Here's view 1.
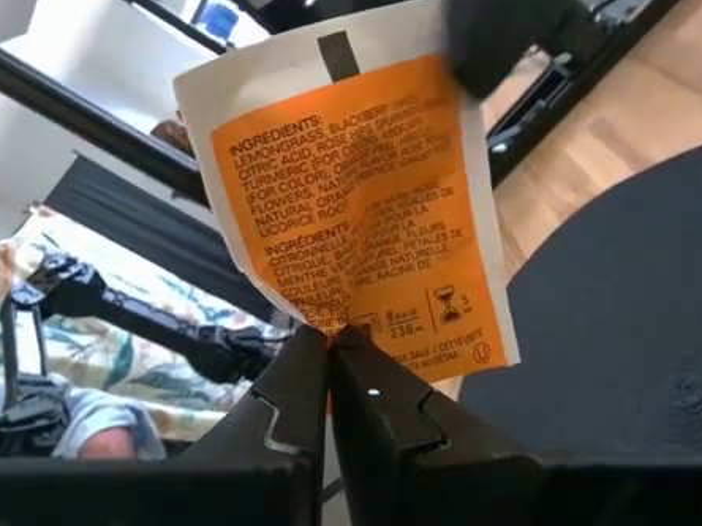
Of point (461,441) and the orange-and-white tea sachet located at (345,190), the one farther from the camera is the orange-and-white tea sachet located at (345,190).
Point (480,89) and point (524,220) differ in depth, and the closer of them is point (480,89).
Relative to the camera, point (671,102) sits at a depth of 463 millimetres.
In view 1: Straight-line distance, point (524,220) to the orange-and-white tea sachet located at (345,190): 475 millimetres.
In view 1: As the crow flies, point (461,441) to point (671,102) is 498 millimetres.
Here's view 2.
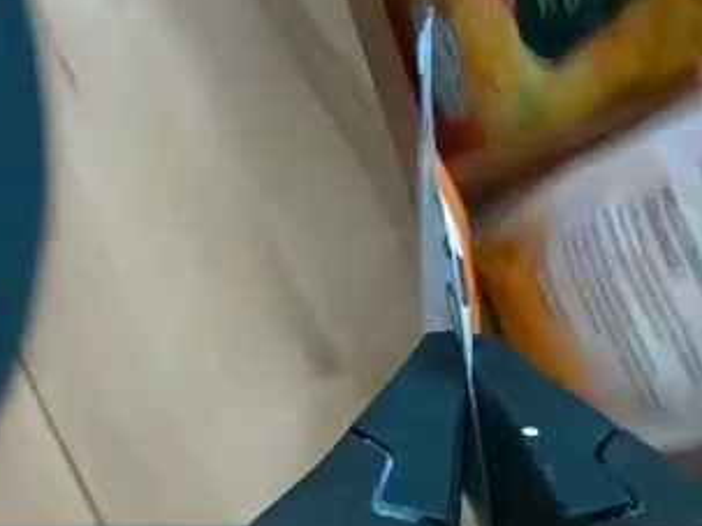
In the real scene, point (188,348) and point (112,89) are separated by 86 millimetres, point to point.
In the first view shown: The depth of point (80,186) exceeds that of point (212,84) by 3135 millimetres.
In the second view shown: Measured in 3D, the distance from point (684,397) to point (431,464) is 106 millimetres.
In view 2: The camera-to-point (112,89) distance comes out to 242 millimetres.
